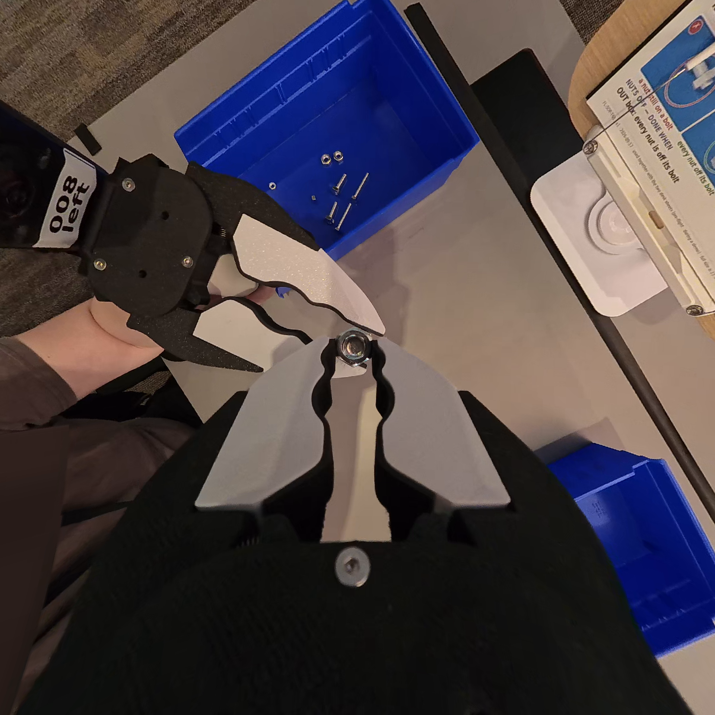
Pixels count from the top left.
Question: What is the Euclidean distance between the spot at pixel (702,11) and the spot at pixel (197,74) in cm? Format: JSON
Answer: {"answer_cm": 55.8}

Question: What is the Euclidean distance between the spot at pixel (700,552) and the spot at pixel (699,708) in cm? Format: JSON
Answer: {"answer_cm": 34.1}

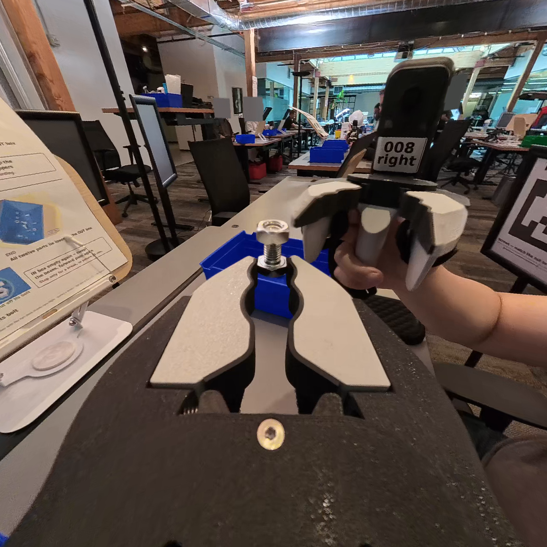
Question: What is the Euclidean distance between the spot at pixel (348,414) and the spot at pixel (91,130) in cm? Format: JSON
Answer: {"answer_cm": 396.3}

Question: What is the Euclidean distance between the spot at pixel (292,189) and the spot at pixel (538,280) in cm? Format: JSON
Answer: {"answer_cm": 128.9}

